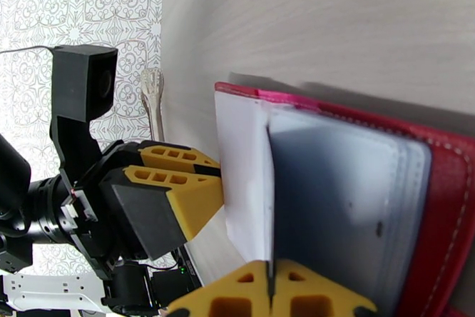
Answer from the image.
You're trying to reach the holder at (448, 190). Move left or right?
right

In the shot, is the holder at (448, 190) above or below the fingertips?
above

